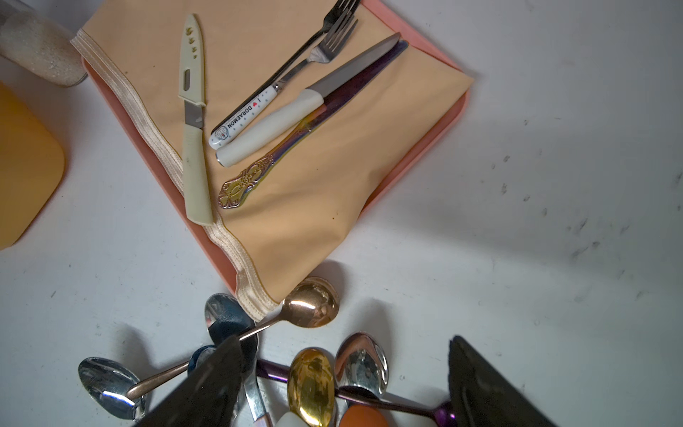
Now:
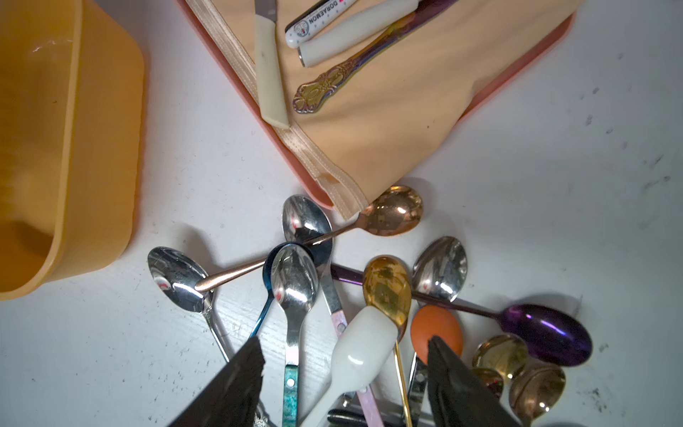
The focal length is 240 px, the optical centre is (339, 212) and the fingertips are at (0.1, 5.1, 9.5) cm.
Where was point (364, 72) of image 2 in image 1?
[281, 165]
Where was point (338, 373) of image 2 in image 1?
out of view
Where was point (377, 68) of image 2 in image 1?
[294, 158]
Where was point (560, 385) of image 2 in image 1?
out of view
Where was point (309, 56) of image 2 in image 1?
[230, 156]
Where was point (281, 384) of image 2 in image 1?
out of view
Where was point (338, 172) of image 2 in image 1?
[251, 270]
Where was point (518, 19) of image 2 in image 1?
[415, 103]
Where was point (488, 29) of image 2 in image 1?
[390, 114]
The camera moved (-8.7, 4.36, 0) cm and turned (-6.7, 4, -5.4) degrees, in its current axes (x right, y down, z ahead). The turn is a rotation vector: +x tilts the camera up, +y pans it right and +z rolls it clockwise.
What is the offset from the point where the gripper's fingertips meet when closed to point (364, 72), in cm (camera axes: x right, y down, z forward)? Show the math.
Match in image 1: (281, 165)
Lens distortion: small
Corrected for the turn = (281, 165) rotated by (6.7, -4, 5.4) degrees = (267, 127)
Disparity in x = 267 - 364 = -97 px
Pixels from centre = 267 - 339 = -72 px
Depth = (focal length * move right - pixels from centre * move ahead) / disparity = (240 * (-8.7) - (-72) * 0) / (-97) = (-2088 - 0) / (-97) = -2088 / (-97) = 21.5 cm
Right of the camera ≈ 2.3 cm
Down from the camera ≈ -11.7 cm
Offset = (right, down, depth) - fingertips = (2.3, -11.7, 21.5) - (0.1, 5.1, 9.5) = (2.2, -16.8, 12.0) cm
Between the fingers? no
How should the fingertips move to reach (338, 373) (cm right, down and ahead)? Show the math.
Match in image 1: out of view, so can't triangulate
Depth ≈ 18.9 cm
Right of the camera ≈ -0.1 cm
Down from the camera ≈ 11.9 cm
Offset = (right, down, depth) - fingertips = (-0.1, 11.9, 18.9) - (0.1, 5.1, 9.5) = (-0.2, 6.8, 9.4) cm
Between the fingers? no
